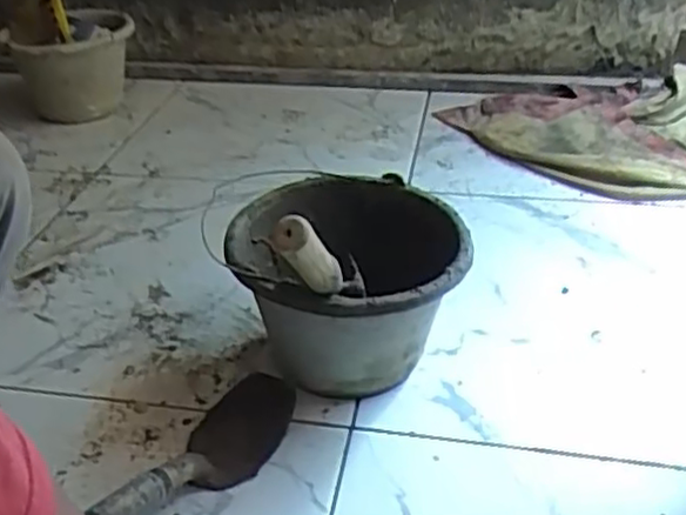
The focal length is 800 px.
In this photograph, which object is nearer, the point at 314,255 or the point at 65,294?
the point at 314,255

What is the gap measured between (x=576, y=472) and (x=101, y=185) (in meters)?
0.849

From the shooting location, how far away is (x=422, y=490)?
72.5 cm

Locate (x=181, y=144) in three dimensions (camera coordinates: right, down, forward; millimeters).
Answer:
(-286, -201, 1413)

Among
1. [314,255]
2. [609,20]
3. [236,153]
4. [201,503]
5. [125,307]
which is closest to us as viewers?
[314,255]

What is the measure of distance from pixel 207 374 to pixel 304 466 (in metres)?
0.173

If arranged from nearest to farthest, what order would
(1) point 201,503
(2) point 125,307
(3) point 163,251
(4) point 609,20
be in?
(1) point 201,503 → (2) point 125,307 → (3) point 163,251 → (4) point 609,20

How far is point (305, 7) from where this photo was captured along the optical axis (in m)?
1.572

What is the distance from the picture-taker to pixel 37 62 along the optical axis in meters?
1.383

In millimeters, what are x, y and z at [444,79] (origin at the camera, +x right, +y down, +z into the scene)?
(197, -346, 1575)

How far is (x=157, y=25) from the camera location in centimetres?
163.9

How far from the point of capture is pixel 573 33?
156.6 centimetres

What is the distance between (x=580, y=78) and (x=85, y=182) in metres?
1.013

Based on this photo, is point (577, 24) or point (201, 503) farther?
point (577, 24)

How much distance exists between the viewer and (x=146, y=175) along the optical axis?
1301 millimetres

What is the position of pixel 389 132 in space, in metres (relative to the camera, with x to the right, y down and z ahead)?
(0.081, -0.219, 1.410)

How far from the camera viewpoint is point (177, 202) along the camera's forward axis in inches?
47.23

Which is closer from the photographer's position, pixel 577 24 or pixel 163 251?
pixel 163 251

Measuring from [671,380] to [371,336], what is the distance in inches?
13.30

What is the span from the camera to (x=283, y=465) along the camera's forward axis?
75.9cm

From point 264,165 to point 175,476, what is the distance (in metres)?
0.709

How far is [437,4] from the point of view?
154.5 centimetres

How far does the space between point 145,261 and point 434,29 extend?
0.822 m
